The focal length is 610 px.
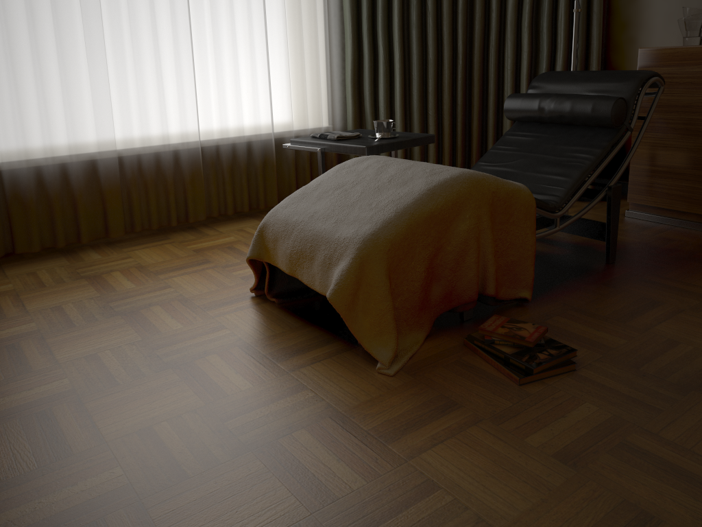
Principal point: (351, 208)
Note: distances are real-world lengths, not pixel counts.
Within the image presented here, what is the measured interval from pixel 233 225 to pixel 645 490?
258cm

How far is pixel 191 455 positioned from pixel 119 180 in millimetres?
2017

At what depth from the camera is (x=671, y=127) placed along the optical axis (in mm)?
3041

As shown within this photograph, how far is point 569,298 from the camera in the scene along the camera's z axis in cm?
225

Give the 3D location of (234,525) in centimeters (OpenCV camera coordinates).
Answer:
(-23, 62, 119)

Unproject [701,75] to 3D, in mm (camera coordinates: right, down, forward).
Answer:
(1671, -634, 2886)

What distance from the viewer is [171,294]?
95.3 inches

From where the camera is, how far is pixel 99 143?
9.89 ft

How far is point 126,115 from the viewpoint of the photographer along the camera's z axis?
121 inches

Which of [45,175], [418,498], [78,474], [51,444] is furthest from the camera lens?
[45,175]

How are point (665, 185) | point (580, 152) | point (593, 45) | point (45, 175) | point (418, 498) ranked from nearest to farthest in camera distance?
point (418, 498), point (580, 152), point (45, 175), point (665, 185), point (593, 45)

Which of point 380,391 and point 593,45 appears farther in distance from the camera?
point 593,45

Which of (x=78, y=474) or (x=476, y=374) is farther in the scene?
(x=476, y=374)

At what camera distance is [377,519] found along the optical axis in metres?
1.20

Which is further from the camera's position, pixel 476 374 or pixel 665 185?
pixel 665 185

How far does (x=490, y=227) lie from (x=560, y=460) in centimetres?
85

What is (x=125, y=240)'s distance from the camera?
10.5 ft

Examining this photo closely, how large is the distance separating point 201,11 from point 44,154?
109cm

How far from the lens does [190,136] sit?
10.8 ft

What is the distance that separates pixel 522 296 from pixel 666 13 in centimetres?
219

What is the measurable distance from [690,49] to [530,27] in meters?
0.92

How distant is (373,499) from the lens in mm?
1254

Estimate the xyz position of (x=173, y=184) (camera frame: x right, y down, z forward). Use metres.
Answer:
(-0.96, -0.13, 3.28)
